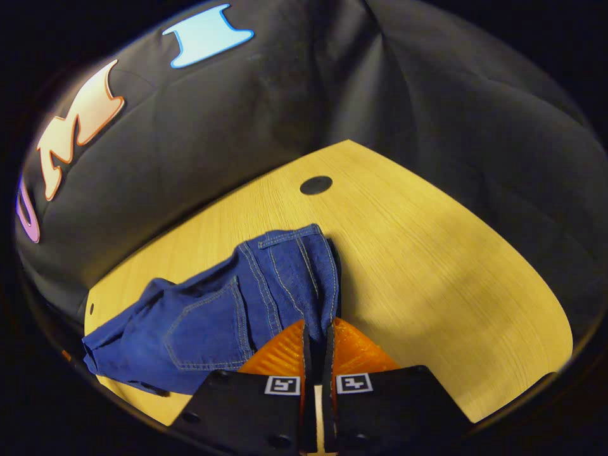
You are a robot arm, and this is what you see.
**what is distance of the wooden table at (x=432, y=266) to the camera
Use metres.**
About 0.173 metres.

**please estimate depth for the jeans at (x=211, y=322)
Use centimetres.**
Roughly 17.2 centimetres from the viewpoint.

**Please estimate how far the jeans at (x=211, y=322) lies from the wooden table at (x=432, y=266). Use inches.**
They're about 9.3 inches apart.

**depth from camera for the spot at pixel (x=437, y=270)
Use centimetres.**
Roughly 16.8 centimetres.

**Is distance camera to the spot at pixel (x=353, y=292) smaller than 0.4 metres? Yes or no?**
Yes

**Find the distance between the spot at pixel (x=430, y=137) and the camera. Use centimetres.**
It's about 39.5 centimetres away.

